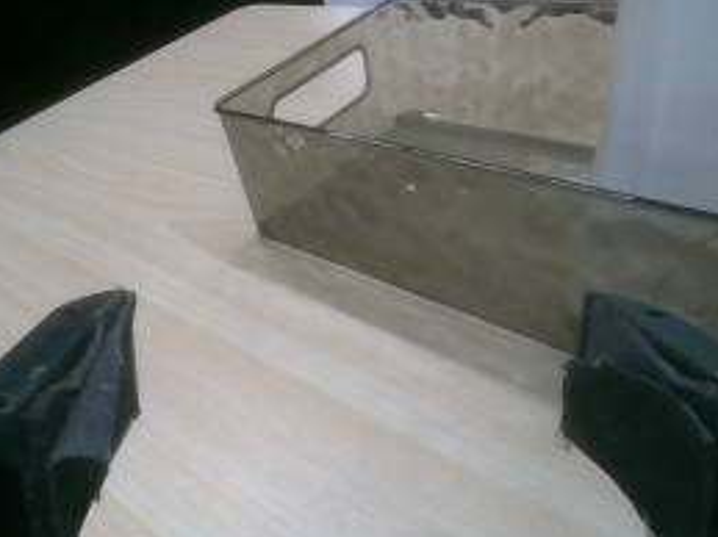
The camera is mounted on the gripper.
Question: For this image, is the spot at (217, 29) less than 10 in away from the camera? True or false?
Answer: False

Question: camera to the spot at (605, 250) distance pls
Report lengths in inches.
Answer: Approximately 7.7 in.

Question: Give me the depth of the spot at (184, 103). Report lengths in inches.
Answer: 19.1 in from the camera.

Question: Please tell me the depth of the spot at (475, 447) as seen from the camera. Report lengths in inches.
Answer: About 8.3 in from the camera.

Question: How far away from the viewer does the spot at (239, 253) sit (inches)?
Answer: Its depth is about 12.4 in.

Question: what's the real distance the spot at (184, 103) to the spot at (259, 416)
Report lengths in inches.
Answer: ~13.2 in

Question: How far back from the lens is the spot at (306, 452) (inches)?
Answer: It's roughly 8.6 in from the lens.

